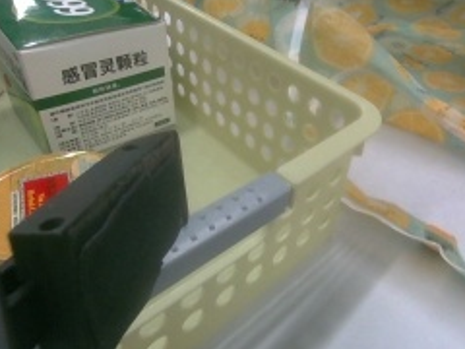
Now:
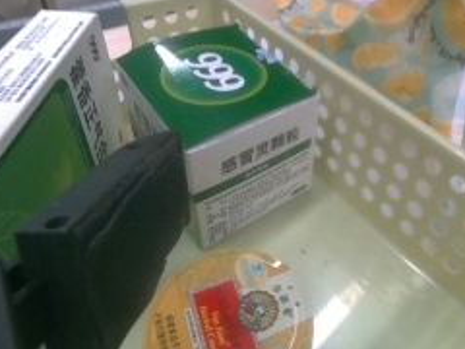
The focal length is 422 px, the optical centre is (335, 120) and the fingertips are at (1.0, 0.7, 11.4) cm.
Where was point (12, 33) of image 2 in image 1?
out of view
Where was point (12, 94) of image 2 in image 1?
out of view
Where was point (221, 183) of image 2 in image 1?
[65, 93]
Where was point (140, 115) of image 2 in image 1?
out of view
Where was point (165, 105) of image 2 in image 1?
[9, 24]
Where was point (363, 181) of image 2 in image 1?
[215, 107]
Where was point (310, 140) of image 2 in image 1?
[164, 69]
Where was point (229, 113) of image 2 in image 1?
[70, 29]
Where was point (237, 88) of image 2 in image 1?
[85, 14]
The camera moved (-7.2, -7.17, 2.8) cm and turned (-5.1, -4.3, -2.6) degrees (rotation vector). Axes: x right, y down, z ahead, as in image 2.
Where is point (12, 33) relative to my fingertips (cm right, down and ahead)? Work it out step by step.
Match in image 1: out of view, so can't triangulate
Depth: about 22.7 cm
Right of the camera: about -17.6 cm
Down from the camera: about -4.7 cm
Offset = (right, down, depth) - fingertips = (-17.6, -4.7, 22.7) - (1.0, 0.7, 11.4) = (-18.6, -5.4, 11.3) cm
Between the fingers? no
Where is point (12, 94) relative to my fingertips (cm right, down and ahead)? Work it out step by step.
Match in image 1: out of view, so can't triangulate
Depth: about 16.7 cm
Right of the camera = (x - centre x) * depth / focal length = (12 - 335) * 16.7 / 422 = -12.8 cm
Down from the camera = (y - centre y) * depth / focal length = (94 - 120) * 16.7 / 422 = -1.0 cm
Offset = (right, down, depth) - fingertips = (-12.8, -1.0, 16.7) - (1.0, 0.7, 11.4) = (-13.8, -1.7, 5.3) cm
Between the fingers? no
